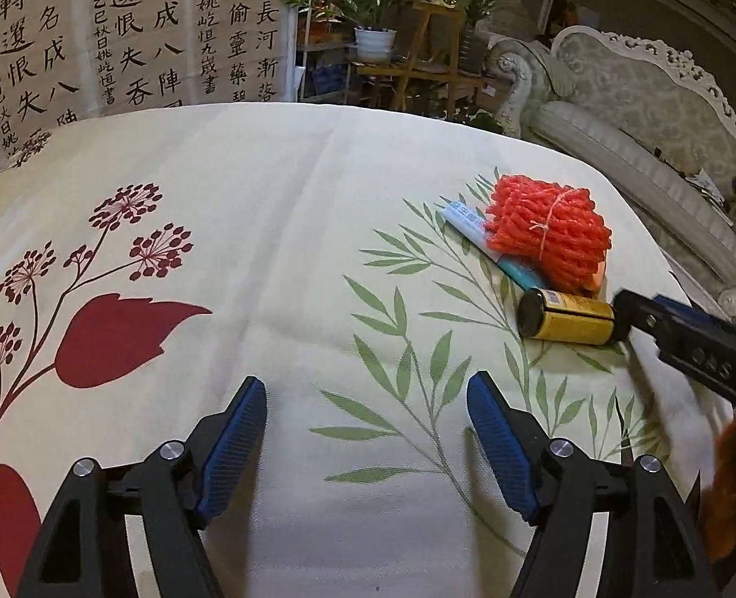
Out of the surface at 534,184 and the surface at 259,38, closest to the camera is the surface at 534,184.
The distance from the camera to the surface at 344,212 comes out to 19.7 centimetres.
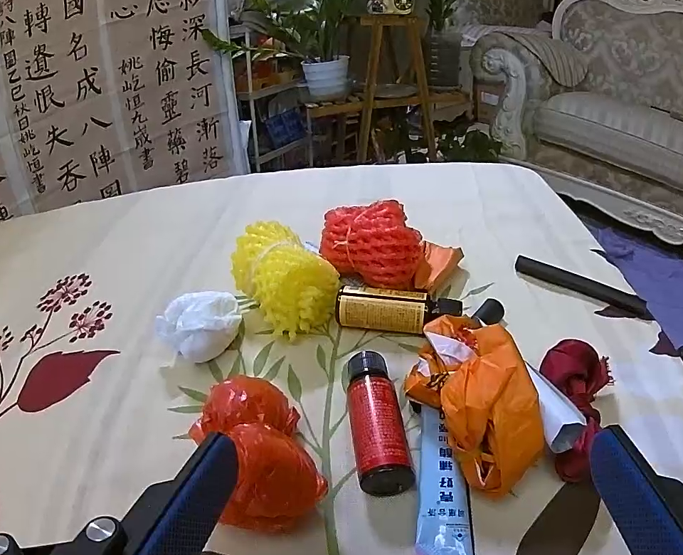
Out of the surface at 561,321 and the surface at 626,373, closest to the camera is the surface at 626,373.
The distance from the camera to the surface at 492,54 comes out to 153.4 centimetres.
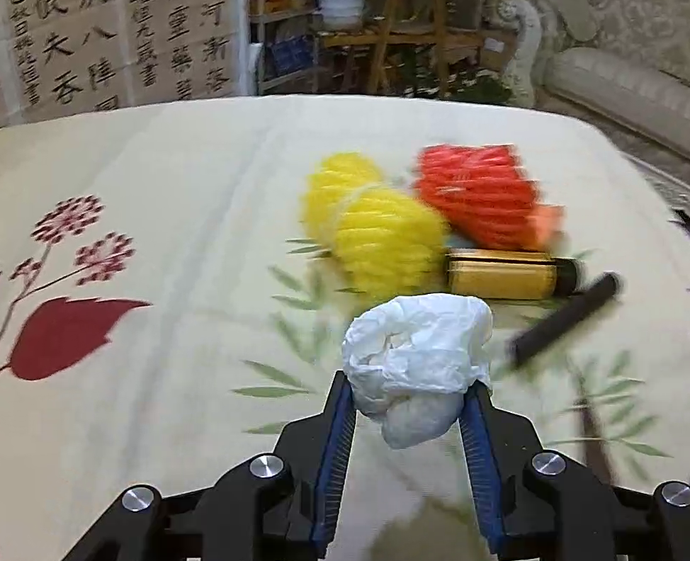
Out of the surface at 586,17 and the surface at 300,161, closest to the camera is the surface at 300,161.
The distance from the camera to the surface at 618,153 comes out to 33.9 centimetres.
